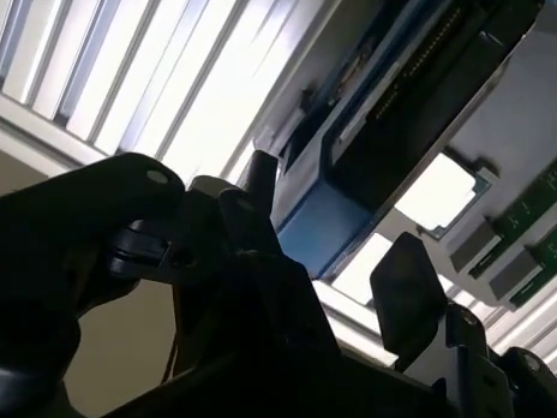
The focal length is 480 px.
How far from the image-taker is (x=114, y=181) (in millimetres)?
98

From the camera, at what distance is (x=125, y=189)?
0.097 m

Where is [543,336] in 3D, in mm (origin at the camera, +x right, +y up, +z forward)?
(198, -96, 335)

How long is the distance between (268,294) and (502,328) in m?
0.310

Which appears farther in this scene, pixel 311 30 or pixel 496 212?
pixel 496 212

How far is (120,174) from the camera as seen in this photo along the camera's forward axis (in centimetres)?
10.0

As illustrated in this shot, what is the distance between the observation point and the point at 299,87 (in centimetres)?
27.5

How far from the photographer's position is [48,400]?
0.211 feet

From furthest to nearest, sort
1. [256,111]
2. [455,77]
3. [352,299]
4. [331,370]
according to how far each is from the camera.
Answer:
1. [352,299]
2. [256,111]
3. [455,77]
4. [331,370]

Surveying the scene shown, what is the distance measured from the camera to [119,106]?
29.5cm

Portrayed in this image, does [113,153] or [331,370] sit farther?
[113,153]

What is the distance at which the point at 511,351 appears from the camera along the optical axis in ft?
0.358

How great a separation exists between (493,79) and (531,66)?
16.1 centimetres

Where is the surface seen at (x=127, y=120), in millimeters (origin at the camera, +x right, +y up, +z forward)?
(-91, 53, 298)

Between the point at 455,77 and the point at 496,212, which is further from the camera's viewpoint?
the point at 496,212

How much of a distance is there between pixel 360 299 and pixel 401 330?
0.211m

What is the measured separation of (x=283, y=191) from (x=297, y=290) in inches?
3.30

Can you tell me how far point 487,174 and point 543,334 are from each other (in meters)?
0.150

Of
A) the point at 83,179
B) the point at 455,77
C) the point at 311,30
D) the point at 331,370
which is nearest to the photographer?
the point at 331,370

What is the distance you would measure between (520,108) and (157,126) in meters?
0.214

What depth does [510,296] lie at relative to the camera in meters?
0.289

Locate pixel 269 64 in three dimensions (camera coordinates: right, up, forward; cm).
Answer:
(-0.5, 8.2, 27.4)

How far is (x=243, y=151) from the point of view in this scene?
0.299 metres
